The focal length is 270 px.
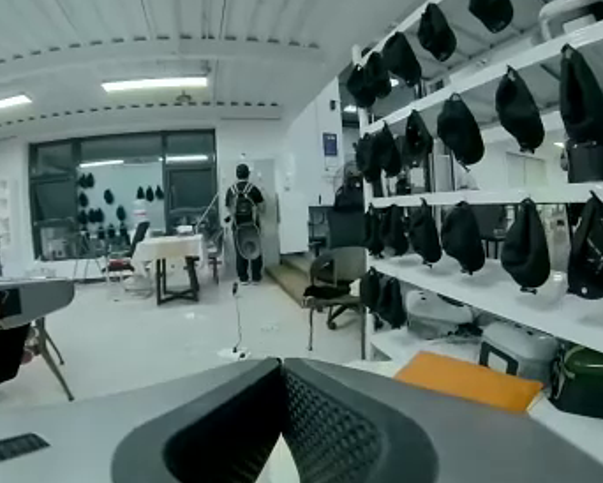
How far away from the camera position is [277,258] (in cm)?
414.3

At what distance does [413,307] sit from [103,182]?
15.058ft

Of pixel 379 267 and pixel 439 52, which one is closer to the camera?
pixel 439 52

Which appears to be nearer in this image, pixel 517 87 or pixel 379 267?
pixel 517 87

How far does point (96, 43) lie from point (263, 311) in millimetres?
3210

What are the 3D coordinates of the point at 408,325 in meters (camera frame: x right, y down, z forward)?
(0.656, 0.516, 1.558)

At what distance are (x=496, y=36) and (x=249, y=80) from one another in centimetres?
312.3

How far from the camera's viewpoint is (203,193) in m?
4.18

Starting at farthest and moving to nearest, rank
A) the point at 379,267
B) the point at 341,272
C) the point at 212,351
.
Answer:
the point at 341,272
the point at 212,351
the point at 379,267

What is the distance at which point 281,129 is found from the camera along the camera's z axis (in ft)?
14.15

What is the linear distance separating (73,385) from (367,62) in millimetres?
2522

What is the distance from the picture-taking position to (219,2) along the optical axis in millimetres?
1745

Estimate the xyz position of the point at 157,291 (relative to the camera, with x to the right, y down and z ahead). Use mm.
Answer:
(-1555, 561, 2654)

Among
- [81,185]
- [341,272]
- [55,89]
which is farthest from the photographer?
[81,185]

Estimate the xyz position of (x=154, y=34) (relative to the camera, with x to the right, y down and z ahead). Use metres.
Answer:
(-1.430, -2.038, 1.970)

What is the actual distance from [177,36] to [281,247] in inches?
123.03

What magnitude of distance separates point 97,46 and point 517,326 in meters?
3.86

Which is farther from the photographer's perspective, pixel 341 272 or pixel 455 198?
pixel 341 272

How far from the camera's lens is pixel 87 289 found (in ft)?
10.03

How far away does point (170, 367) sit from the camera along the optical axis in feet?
5.02

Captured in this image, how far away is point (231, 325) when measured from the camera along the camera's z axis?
7.267ft

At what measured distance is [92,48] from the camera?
5.967 ft

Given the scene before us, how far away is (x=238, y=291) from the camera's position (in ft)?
10.38
